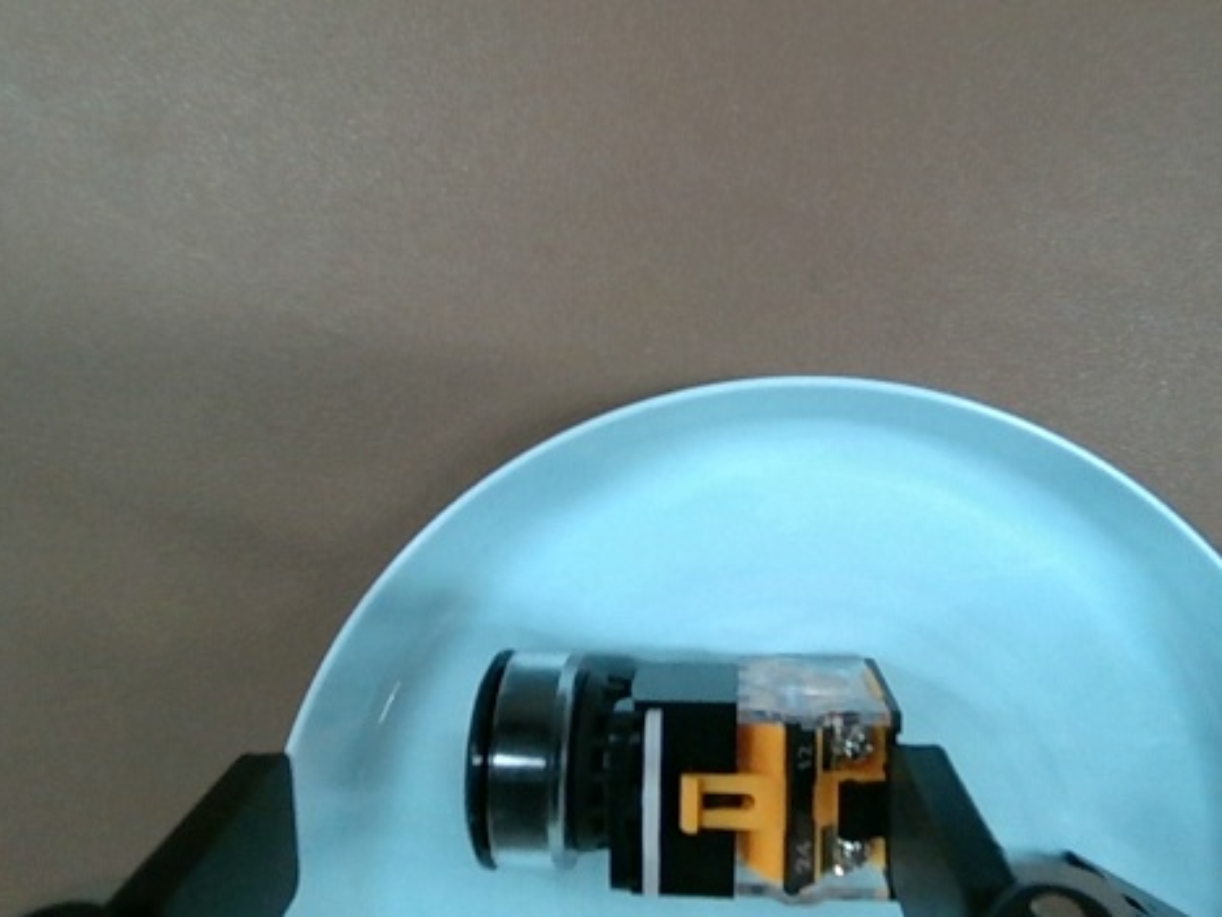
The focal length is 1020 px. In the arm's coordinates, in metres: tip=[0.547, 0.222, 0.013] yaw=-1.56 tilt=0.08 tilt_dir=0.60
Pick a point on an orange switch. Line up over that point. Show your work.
Orange switch: pixel (695, 792)
Where the gripper would land: (600, 770)
Gap right in the image ≈ 0.015 m
Gap up in the image ≈ 0.002 m
Image right, in the arm's axes = (cos(yaw), sin(yaw)) = (cos(-1.56), sin(-1.56)) = (0.011, -1.000)
Image up, in the arm's axes = (-sin(yaw), cos(yaw)) = (1.000, 0.011)
Move = gap right × image right + gap up × image up = 0.015 × (0.011, -1.000) + 0.002 × (1.000, 0.011) = (0.002, -0.015) m
Goal = tip + move = (0.547, 0.222) + (0.002, -0.015) = (0.549, 0.207) m
Distance to move = √(0.002² + (-0.015)²) = 0.015 m
Lined up before moving (within 0.02 m)? 0.015 < 0.02, so yes
